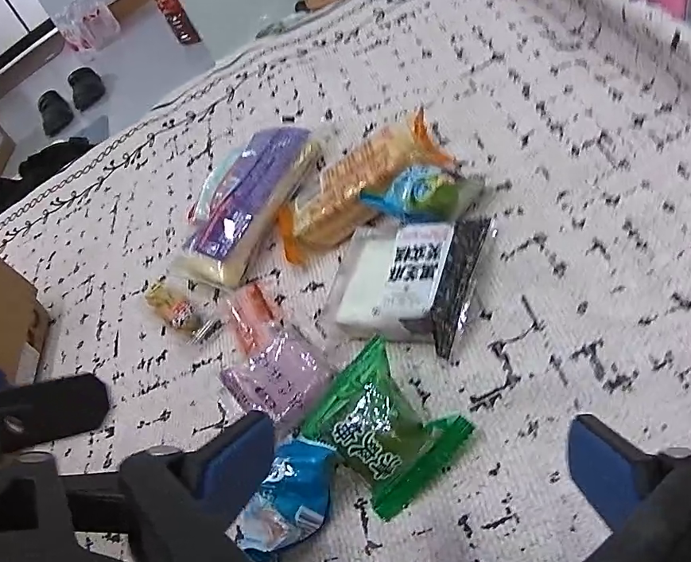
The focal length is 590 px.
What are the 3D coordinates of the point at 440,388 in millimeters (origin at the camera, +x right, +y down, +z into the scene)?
(40, 46, 249)

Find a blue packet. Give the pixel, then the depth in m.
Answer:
(283, 502), 0.225 m

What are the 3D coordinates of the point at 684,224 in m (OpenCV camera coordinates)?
(0.147, -0.025, 0.229)

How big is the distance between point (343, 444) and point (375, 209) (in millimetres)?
138

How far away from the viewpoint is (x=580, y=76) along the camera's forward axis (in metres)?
0.312

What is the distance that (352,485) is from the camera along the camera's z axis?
0.239m

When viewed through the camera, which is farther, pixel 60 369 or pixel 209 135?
pixel 209 135

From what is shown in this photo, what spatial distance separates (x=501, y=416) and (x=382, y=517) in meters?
0.063

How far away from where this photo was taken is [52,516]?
6.9 centimetres

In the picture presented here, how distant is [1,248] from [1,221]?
4.5 centimetres

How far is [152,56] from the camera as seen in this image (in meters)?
1.851

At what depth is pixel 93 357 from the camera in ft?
1.221

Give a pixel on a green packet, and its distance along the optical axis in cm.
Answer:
(378, 439), 22.4 cm

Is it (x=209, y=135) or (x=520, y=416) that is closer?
(x=520, y=416)

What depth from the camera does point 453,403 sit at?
243 mm

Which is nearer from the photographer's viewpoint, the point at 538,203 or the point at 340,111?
the point at 538,203

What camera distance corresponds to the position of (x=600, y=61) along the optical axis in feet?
1.027

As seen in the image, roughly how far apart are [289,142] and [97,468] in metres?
0.227

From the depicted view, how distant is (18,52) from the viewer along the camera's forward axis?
9.033ft
